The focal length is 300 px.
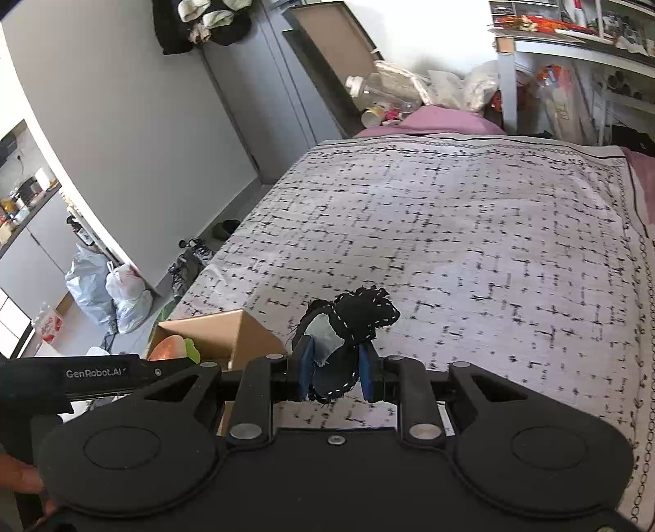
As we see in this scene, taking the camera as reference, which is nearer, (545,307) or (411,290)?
(545,307)

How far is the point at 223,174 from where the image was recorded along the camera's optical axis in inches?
62.47

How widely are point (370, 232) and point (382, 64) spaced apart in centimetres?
56.0

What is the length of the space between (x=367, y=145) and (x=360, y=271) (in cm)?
38.1

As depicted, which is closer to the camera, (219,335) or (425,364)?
(425,364)

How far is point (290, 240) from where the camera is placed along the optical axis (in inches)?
20.74

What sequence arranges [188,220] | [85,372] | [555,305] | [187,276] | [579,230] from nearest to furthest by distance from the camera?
[85,372]
[555,305]
[579,230]
[187,276]
[188,220]

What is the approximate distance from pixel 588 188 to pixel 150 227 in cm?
159.9

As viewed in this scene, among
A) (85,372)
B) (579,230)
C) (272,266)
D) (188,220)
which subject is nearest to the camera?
(85,372)

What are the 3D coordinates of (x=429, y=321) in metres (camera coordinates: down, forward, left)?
(0.058, 0.327, -0.104)

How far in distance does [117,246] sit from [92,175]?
359mm

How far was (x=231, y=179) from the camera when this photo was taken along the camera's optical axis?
163.6 centimetres

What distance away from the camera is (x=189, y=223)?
145.9 centimetres

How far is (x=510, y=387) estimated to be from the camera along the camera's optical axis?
0.228 feet

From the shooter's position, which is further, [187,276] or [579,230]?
[187,276]

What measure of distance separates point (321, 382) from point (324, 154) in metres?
0.68

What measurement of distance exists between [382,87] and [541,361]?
86.9 centimetres

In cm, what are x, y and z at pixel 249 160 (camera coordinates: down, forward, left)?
(-66.3, 171.7, 52.8)

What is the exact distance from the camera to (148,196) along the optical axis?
1.23 m

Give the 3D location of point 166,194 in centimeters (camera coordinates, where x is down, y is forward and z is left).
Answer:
(-36.8, 131.0, 84.0)

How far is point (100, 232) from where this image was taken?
3.718 feet

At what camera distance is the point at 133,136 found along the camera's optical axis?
108.1cm

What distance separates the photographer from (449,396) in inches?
3.28
